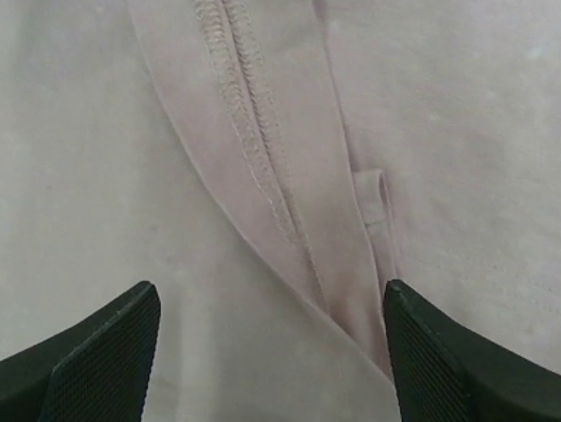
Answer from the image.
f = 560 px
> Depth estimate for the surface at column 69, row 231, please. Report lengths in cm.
The depth is 20.6 cm.
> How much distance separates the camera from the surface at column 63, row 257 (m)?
Looks like 0.207 m.
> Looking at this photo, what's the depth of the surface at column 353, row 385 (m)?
Around 0.192 m.
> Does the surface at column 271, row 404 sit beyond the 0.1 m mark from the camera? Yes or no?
yes
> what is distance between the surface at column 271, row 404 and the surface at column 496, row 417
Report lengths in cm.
13.9 cm or so.
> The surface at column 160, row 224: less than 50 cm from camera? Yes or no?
yes
